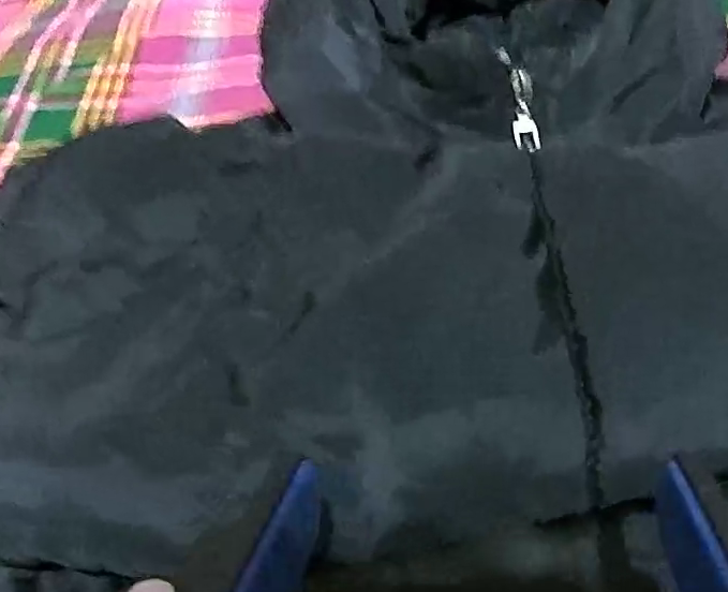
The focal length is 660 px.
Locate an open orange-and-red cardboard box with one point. open orange-and-red cardboard box not found
